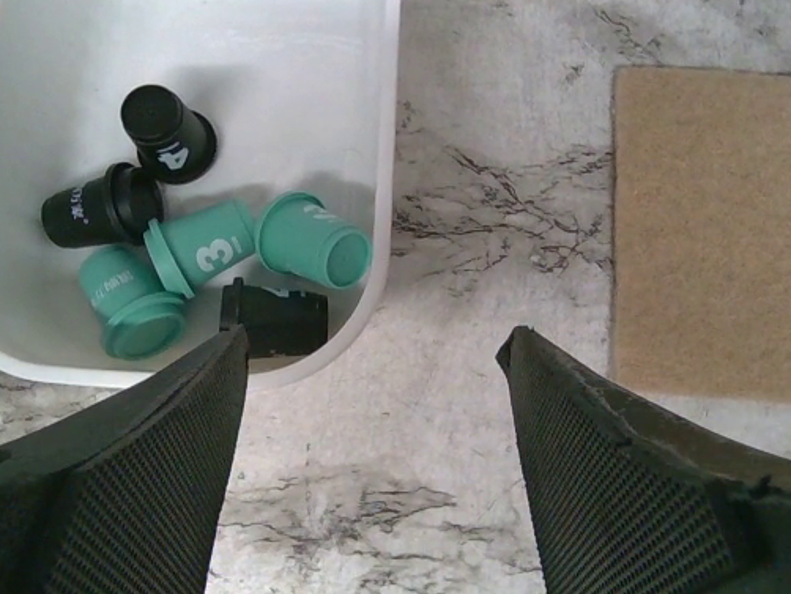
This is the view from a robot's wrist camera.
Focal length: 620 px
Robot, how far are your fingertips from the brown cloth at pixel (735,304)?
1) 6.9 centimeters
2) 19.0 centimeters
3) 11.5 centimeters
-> 2
